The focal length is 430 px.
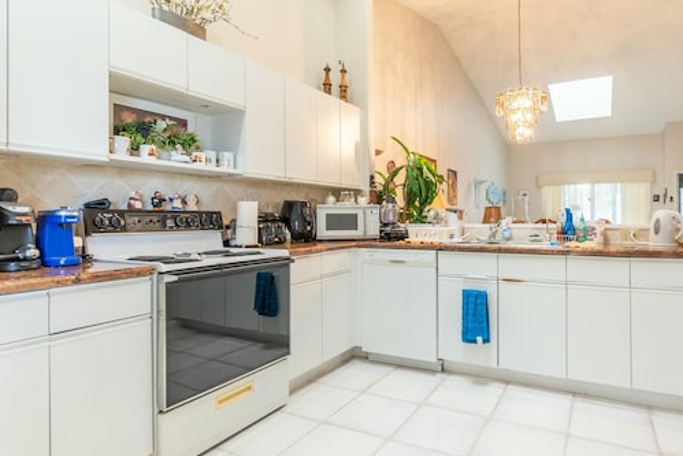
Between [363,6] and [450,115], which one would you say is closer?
[363,6]

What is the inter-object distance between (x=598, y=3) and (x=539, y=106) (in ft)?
4.81

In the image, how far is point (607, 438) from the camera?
196cm

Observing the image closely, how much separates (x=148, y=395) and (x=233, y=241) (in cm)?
118

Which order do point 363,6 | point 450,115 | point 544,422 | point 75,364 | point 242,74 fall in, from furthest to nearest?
point 450,115 > point 363,6 > point 242,74 > point 544,422 > point 75,364

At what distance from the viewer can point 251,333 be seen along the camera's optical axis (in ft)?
7.19

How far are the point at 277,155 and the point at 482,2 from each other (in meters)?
3.55

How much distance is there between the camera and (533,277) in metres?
2.53

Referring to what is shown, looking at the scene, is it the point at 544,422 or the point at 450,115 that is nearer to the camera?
the point at 544,422

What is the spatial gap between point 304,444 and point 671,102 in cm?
781

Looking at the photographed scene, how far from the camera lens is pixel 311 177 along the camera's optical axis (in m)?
3.22

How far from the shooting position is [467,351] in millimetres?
2750

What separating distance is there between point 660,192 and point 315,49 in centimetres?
745

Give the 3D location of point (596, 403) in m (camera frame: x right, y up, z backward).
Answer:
(1.47, -1.01, -2.34)

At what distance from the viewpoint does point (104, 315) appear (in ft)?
5.42

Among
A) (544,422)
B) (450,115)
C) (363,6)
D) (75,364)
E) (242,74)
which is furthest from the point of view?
(450,115)

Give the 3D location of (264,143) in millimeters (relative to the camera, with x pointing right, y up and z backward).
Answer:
(-489, 553, -2819)

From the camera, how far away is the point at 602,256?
233cm

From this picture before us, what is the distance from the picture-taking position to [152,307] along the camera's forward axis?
1.81m

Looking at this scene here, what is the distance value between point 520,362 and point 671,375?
0.78 meters

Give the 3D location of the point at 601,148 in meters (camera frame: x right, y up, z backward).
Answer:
(5.34, 1.63, -8.32)

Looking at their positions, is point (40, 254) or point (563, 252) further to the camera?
point (563, 252)

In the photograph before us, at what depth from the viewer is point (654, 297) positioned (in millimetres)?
2190
